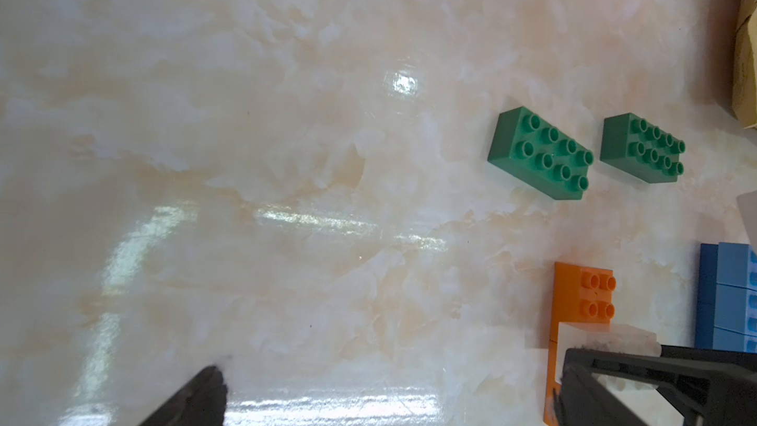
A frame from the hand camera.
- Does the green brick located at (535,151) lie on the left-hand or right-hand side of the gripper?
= right
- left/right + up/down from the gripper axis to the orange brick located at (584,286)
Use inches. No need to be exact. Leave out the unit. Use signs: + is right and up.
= 5, -3
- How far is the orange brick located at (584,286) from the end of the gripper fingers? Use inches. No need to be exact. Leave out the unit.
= 7
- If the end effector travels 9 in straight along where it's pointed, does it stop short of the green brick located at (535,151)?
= No
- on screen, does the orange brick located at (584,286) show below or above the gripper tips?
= Above
